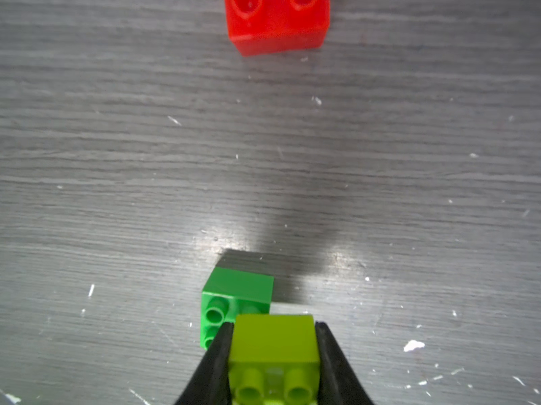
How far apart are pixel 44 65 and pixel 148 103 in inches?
1.78

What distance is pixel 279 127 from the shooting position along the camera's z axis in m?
0.097

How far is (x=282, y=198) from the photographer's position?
0.106m

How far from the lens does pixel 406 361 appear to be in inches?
4.92

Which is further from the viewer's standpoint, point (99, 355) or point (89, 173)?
point (99, 355)

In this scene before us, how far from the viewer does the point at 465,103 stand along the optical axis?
0.086 meters

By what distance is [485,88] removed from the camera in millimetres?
84

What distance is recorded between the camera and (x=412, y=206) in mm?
100

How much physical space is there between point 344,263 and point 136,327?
0.415 feet

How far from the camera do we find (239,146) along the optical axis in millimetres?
101

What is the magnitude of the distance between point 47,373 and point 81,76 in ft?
0.604

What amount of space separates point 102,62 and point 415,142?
0.133 metres

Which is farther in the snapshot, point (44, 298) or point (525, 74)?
point (44, 298)

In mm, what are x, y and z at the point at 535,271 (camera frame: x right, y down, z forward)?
(126, 31, 102)

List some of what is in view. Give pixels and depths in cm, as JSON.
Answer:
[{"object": "green brick", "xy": [236, 298], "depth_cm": 10.1}, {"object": "yellow-green brick", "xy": [272, 347], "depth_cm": 7.8}]

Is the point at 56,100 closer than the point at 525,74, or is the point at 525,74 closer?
the point at 525,74

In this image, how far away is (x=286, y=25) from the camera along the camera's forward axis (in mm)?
70

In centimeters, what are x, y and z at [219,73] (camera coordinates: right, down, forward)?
(-2.0, -4.9, 9.3)
